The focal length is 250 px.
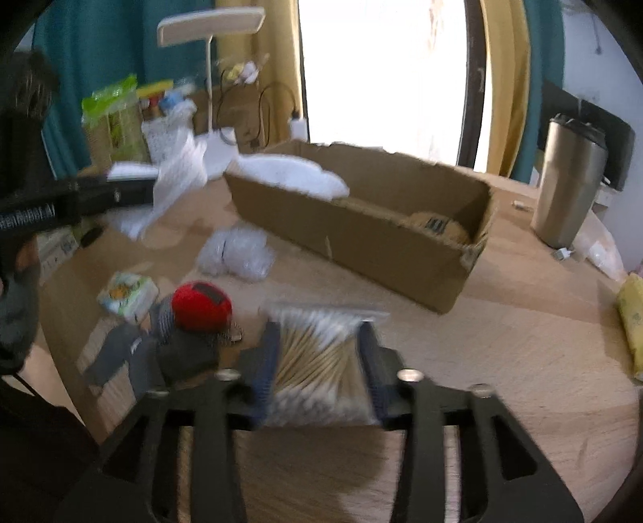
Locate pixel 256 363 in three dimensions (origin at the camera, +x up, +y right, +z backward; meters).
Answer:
(-0.038, -0.023, -0.087)

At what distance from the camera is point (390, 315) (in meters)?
0.177

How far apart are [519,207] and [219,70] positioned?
63.6cm

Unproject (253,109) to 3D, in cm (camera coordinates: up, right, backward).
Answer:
(33.3, -14.0, -45.1)

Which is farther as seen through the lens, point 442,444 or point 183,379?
point 183,379

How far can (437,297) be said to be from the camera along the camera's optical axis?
161 mm

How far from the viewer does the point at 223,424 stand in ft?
0.183

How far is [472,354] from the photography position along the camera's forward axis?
142 millimetres

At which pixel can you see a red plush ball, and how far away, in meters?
(201,308), 0.154 meters

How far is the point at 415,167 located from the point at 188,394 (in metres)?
0.265

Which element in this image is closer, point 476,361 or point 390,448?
point 390,448

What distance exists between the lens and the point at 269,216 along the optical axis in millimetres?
241

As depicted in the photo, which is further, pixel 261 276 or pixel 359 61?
pixel 359 61

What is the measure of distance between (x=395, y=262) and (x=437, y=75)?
49.12 inches

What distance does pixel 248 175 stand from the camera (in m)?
0.216

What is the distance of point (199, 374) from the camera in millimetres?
147

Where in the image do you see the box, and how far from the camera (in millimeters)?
[362,233], 169 millimeters

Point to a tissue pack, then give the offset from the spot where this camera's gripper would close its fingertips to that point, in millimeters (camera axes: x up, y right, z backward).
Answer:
(129, 294), offset (8, -172, -46)

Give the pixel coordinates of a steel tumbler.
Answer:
(571, 181)

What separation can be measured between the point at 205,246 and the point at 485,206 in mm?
271

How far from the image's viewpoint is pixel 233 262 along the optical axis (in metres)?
0.200
